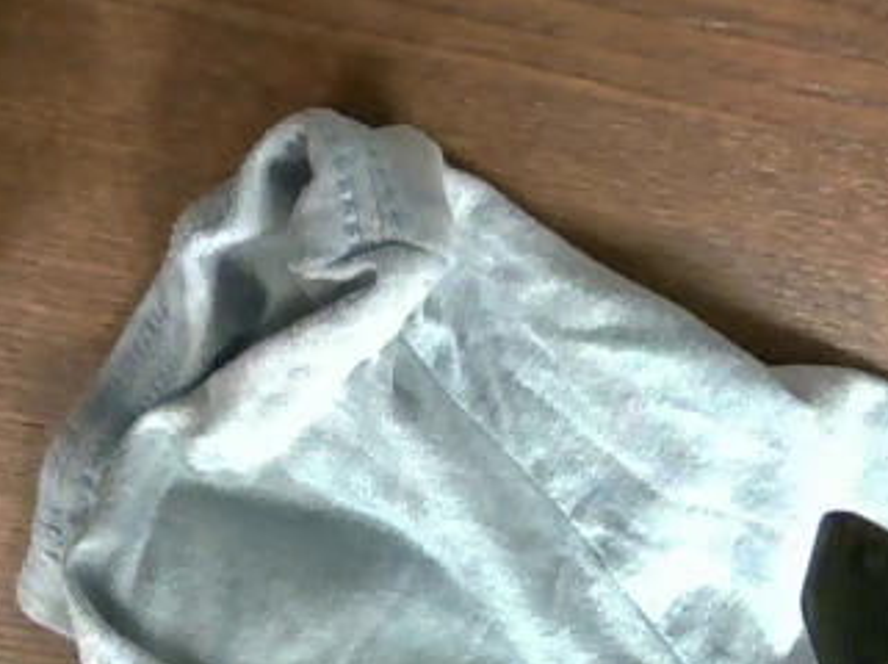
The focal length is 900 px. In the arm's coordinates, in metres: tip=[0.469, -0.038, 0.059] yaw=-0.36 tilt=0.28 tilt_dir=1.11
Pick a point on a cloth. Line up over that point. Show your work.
Cloth: at (441, 493)
Spot straight below the gripper: (366, 383)
Error right in the image ≈ 0.013 m
Error up in the image ≈ -0.022 m
Image right, in the arm's axes = (cos(yaw), sin(yaw)) = (cos(-0.36), sin(-0.36)) = (0.936, -0.352)
Image up, in the arm's axes = (-sin(yaw), cos(yaw)) = (0.352, 0.936)
Move = error right × image right + error up × image up = 0.013 × (0.936, -0.352) + (-0.022) × (0.352, 0.936) = (0.004, -0.025) m
Target = tip + move = (0.469, -0.038) + (0.004, -0.025) = (0.473, -0.063) m
Distance to move = √(0.004² + (-0.025)²) = 0.025 m
Lined up before moving (within 0.02 m)? 0.025 ≥ 0.02, so no
